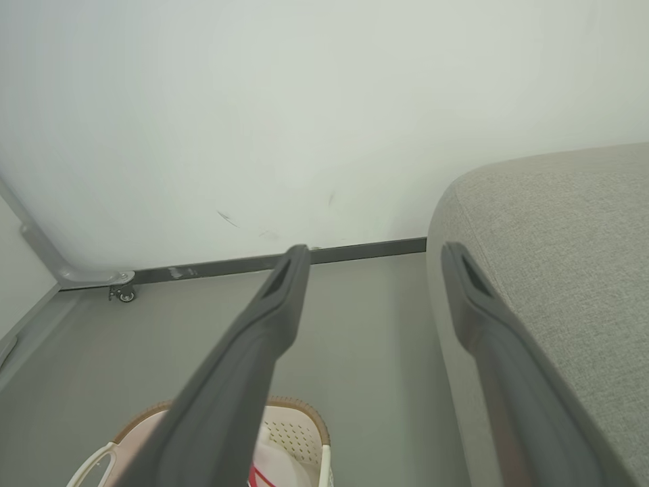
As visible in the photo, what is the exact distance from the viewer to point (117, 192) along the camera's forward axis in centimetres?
80.7

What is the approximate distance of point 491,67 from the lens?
1.842 feet

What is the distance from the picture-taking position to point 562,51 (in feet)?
1.731

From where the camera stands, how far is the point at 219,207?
2.652 ft

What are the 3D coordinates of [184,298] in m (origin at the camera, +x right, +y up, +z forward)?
(-0.351, -0.140, 0.890)

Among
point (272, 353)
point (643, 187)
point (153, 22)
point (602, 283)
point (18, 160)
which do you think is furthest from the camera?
point (18, 160)

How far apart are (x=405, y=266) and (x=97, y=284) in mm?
777

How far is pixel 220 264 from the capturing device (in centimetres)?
91.6

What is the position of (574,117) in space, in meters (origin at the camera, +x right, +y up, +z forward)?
(0.479, 0.243, 0.592)

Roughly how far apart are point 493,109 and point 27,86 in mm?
898

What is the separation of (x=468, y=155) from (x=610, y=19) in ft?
1.014

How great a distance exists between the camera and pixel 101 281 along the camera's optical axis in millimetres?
894

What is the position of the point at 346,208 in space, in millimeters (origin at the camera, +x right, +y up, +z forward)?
(54, 81, 777)

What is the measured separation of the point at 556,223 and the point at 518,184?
8.7 centimetres

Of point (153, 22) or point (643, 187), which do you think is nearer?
point (643, 187)

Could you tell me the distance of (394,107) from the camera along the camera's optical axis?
2.052 ft

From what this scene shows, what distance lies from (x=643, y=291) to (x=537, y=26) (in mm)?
511

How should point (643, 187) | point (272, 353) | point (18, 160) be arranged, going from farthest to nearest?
point (18, 160)
point (643, 187)
point (272, 353)

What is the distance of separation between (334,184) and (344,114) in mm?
154

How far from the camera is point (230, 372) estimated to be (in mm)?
68

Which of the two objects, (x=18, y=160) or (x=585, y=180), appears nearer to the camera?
(x=585, y=180)

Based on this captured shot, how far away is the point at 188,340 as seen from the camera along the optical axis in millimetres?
770

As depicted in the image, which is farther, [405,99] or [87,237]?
[87,237]
